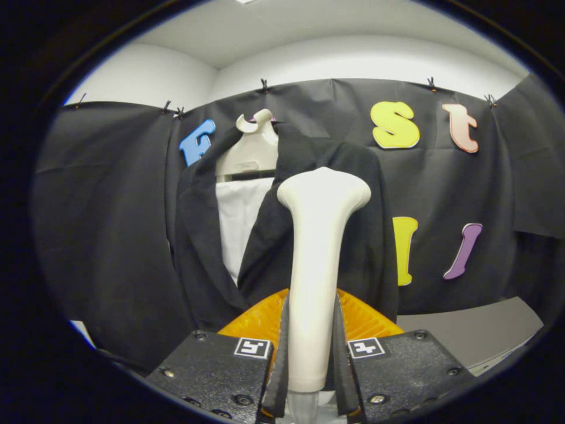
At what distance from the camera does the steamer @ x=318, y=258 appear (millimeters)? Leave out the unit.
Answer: 121
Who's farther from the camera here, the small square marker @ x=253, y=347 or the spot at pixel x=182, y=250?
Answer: spot at pixel x=182, y=250
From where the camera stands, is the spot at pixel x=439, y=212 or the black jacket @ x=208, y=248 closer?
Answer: black jacket @ x=208, y=248
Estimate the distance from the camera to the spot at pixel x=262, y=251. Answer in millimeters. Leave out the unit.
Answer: 254
